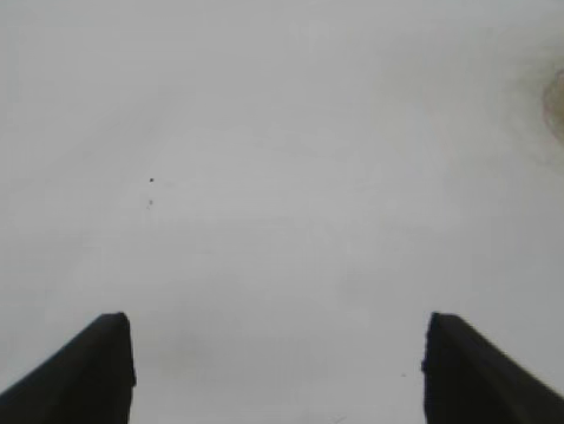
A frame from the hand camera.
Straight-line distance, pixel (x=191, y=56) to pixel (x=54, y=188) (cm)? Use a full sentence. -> As the crow flies, pixel (x=191, y=56) to pixel (x=54, y=188) is 16.2 centimetres.
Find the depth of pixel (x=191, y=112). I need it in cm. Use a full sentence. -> The scene depth at pixel (x=191, y=112) is 47.5 centimetres.
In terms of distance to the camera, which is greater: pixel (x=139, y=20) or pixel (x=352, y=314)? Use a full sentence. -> Between pixel (x=139, y=20) and pixel (x=352, y=314), the one lying at greater depth is pixel (x=139, y=20).
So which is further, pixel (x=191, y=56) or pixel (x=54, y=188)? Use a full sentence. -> Between pixel (x=191, y=56) and pixel (x=54, y=188), the object deeper in the scene is pixel (x=191, y=56).
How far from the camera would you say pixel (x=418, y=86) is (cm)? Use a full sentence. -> Seen from the camera, pixel (x=418, y=86) lies at a depth of 48.6 centimetres.
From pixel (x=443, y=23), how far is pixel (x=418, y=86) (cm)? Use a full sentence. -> The distance of pixel (x=443, y=23) from pixel (x=418, y=86) is about 8.2 centimetres.
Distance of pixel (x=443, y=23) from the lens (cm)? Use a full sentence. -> The distance from the camera to pixel (x=443, y=23) is 52.8 centimetres.
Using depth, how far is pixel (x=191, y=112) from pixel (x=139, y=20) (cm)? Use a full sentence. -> In the real scene, pixel (x=191, y=112) and pixel (x=139, y=20) are separated by 12.4 centimetres, point to point.
